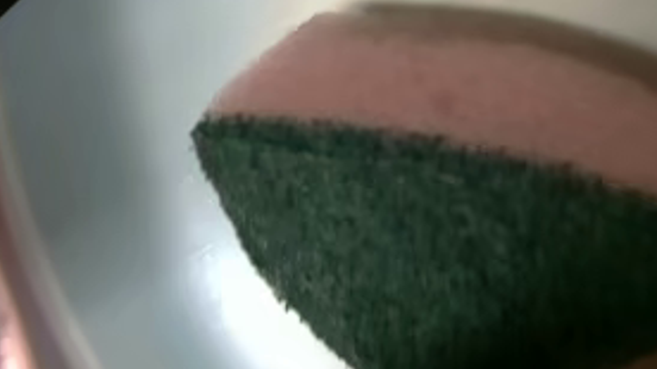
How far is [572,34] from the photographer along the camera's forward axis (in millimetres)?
82

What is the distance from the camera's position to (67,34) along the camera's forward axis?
0.435ft

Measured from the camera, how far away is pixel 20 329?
0.155m

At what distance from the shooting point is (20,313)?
155 mm

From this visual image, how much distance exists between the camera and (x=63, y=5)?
13.1 centimetres

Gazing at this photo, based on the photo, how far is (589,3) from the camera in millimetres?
81
